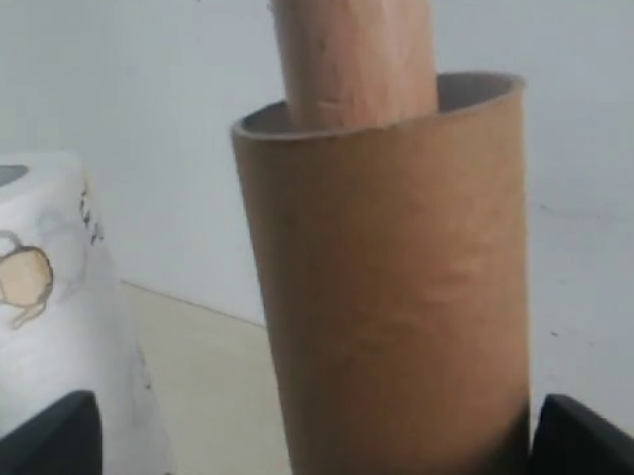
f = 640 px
Input: Cropping slivers off the image's upper edge, which object is lost sooner, the paper towel roll at pixel (23, 322) or the brown cardboard tube at pixel (388, 229)?
Output: the brown cardboard tube
Input: To drag a cursor across this photo from the brown cardboard tube at pixel (388, 229) to the paper towel roll at pixel (23, 322), which way would you move the mouse, left or right?
Output: left
Input: If the image were rotated 180 degrees, which side would the paper towel roll at pixel (23, 322) be on, right or left?
Output: right
